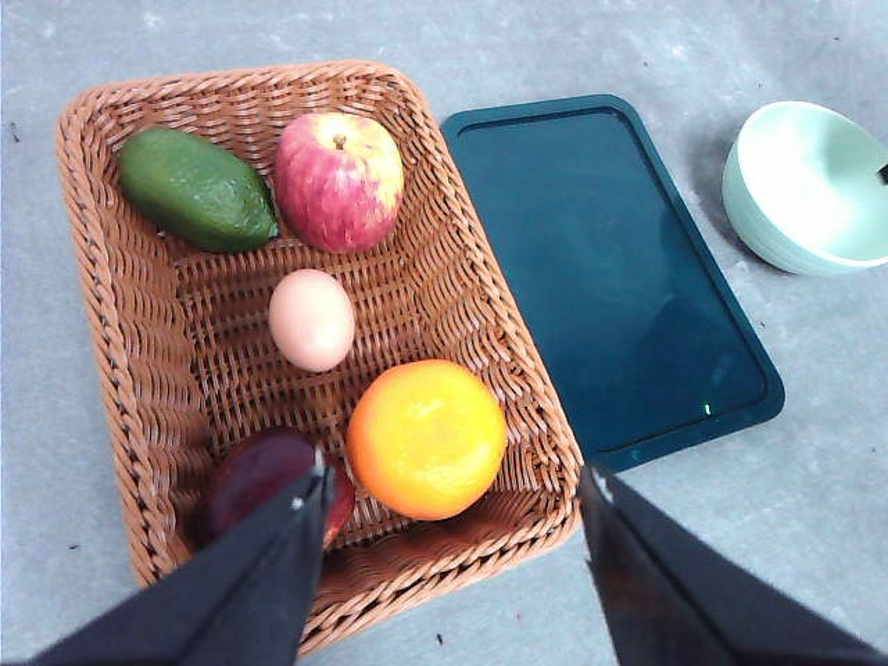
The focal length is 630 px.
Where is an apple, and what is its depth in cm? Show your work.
Pixel: (337, 160)
Edge pixels: (338, 113), (338, 251)
Size in pixels = 251 − 113 = 138 px
Actual size ≈ 7.5 cm
Distance from the camera = focal length × actual size ÷ size in pixels = 630 × 7.5 ÷ 138 = 34.2 cm
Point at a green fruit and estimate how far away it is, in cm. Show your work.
Pixel: (183, 181)
Edge pixels: (176, 235), (220, 147)
Size in pixels = √((220 − 176)² + (235 − 147)²) = 98 px
Actual size ≈ 5.3 cm
Distance from the camera = focal length × actual size ÷ size in pixels = 630 × 5.3 ÷ 98 = 34.1 cm
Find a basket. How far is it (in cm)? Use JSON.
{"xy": [196, 378], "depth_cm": 33.4}
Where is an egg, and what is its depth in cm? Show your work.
Pixel: (310, 308)
Edge pixels: (311, 269), (311, 371)
Size in pixels = 371 − 269 = 102 px
Actual size ≈ 5.5 cm
Distance from the camera = focal length × actual size ÷ size in pixels = 630 × 5.5 ÷ 102 = 34.0 cm
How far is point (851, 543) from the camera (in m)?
0.394
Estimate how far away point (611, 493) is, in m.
0.111
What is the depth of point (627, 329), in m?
0.418
